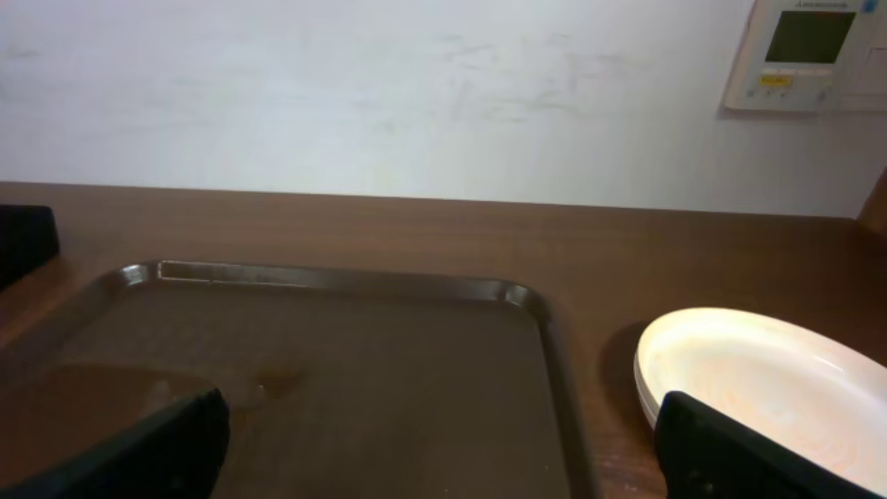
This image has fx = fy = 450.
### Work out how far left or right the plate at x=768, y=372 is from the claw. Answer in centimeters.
25.2 cm right

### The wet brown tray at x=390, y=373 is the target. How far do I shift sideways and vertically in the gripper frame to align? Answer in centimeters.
3.8 cm left; 15.3 cm down

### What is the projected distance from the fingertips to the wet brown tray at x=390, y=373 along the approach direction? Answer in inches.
7.6 in

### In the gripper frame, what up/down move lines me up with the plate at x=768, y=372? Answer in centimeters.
15.9 cm down

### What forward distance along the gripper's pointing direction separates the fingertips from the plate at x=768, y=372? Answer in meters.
0.203 m

